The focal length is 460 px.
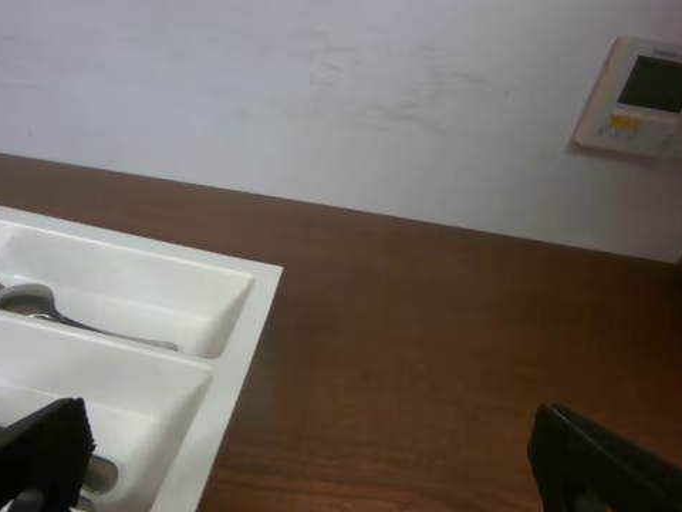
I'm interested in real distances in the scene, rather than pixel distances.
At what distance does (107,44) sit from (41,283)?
1.007 ft

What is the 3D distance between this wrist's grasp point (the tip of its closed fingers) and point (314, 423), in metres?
0.229

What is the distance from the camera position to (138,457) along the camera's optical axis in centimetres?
25.9

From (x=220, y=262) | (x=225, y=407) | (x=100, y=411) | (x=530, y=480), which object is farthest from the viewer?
(x=220, y=262)

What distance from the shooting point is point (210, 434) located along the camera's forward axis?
0.726 ft

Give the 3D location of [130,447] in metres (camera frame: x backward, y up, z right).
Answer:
(-0.263, -0.113, -0.125)

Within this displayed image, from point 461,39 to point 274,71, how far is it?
216 millimetres

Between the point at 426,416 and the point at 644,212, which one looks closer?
the point at 426,416

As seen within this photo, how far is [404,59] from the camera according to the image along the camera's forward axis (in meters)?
0.541

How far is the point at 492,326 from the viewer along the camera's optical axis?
0.456 metres

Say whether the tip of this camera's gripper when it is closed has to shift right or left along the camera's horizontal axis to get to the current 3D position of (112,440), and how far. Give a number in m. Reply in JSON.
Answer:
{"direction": "left", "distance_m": 0.128}

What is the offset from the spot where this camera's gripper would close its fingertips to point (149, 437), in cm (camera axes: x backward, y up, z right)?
(-17.6, -7.6, -10.9)

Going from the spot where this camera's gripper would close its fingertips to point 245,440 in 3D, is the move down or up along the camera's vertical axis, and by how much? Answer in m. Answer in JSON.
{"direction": "down", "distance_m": 0.081}

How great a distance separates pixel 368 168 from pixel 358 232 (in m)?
0.091

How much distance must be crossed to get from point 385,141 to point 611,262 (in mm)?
352

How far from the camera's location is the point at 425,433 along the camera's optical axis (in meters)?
0.324

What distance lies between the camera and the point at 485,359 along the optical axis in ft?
1.343

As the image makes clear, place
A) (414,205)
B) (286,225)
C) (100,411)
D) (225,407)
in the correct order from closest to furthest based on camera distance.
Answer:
(225,407)
(100,411)
(286,225)
(414,205)

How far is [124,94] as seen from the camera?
0.540 meters

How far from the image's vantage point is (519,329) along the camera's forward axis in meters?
0.461

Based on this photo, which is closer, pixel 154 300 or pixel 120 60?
pixel 154 300

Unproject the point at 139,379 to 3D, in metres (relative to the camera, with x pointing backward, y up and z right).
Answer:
(-0.273, -0.075, -0.123)

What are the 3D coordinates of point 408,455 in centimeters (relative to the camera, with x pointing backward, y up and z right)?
(-30.4, -13.0, 4.3)

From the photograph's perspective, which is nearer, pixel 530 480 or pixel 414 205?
pixel 530 480

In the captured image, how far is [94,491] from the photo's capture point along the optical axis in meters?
0.235

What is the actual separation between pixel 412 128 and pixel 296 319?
30.7cm

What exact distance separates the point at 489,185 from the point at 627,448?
0.581 m
